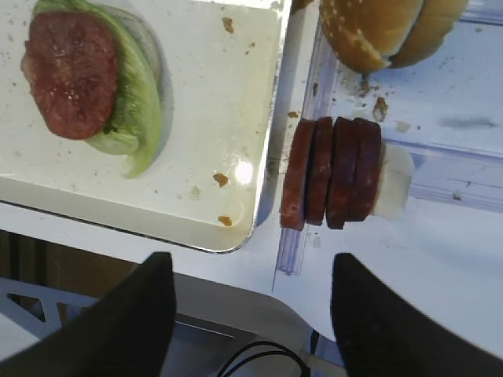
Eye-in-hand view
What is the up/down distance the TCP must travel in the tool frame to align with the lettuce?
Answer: Up: 0.6 cm
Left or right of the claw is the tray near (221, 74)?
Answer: Left
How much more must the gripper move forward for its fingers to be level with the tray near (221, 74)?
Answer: 17.1 cm
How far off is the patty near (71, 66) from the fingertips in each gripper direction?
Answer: Left: 11.5 cm, then up: 4.9 cm, then forward: 15.6 cm
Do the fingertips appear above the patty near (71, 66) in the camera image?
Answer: No
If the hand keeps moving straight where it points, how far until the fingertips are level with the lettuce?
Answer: 15.8 cm
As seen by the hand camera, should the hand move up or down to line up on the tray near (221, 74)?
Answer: Up
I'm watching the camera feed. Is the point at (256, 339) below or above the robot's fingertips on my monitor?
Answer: Below
